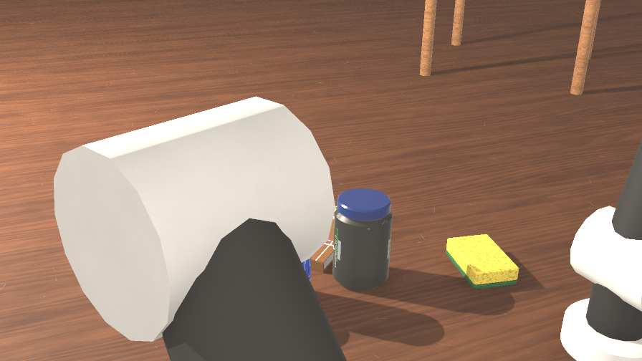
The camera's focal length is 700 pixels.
- Quick one: depth of the sponge at pixel (481, 261)?
A. 154.0 centimeters B. 92.5 centimeters
- B
- Quick one: depth of the jar at pixel (362, 238)?
A. 173.4 centimeters B. 346.9 centimeters C. 86.6 centimeters
- C
- Quick one: depth of the spot at pixel (304, 250)?
A. 18.6 centimeters B. 33.8 centimeters
- B
- Quick one: depth of the spot at pixel (568, 236)?
A. 52.6 centimeters B. 26.4 centimeters C. 209.3 centimeters D. 104.9 centimeters
- D
